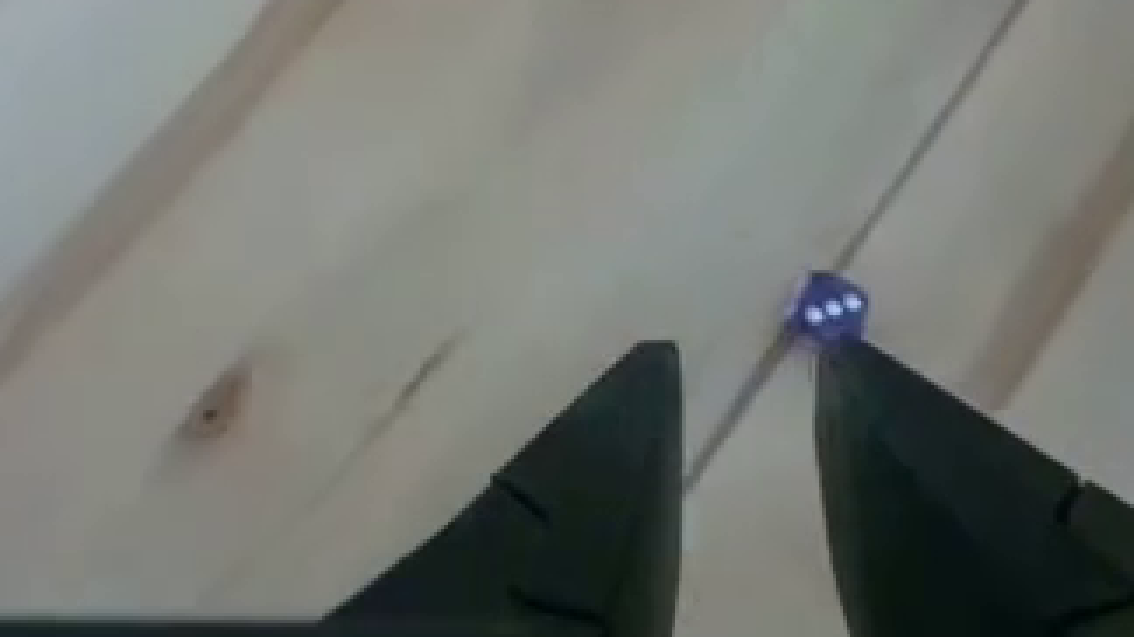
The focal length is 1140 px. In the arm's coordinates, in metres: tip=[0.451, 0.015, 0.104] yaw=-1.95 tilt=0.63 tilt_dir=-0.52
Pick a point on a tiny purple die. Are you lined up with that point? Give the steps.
Tiny purple die: pixel (820, 313)
Where the gripper would land if it went straight down: (645, 443)
Offset right in the picture ≈ 0.037 m
Offset up in the picture ≈ 0.027 m
Picture right, in the arm's axes = (cos(yaw), sin(yaw)) = (cos(-1.95), sin(-1.95)) = (-0.370, -0.929)
Picture up, in the arm's axes = (-sin(yaw), cos(yaw)) = (0.929, -0.370)
Move = offset right · picture right + offset up · picture up = 0.037 · (-0.370, -0.929) + 0.027 · (0.929, -0.370) = (0.011, -0.044) m
Goal = tip + move = (0.451, 0.015) + (0.011, -0.044) = (0.462, -0.029) m
Length of the move = √(0.011² + (-0.044)²) = 0.045 m
Lined up (within 0.02 m)? 0.045 ≥ 0.02, so no
